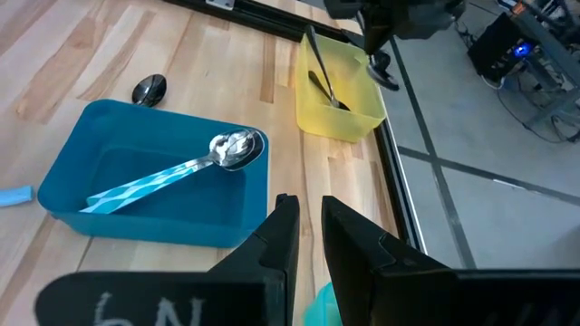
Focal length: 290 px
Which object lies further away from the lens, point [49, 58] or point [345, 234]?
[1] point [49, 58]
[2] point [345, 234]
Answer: [1] point [49, 58]
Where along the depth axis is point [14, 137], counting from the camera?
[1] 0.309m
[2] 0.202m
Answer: [1] 0.309m
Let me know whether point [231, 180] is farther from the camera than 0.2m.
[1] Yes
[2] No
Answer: [1] Yes
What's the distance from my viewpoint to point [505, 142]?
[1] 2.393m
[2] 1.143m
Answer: [1] 2.393m
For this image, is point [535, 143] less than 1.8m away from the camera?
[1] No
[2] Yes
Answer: [1] No
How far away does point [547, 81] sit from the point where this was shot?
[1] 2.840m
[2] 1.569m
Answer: [1] 2.840m
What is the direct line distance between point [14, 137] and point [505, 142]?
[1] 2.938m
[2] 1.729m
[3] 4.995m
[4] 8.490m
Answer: [1] 2.938m
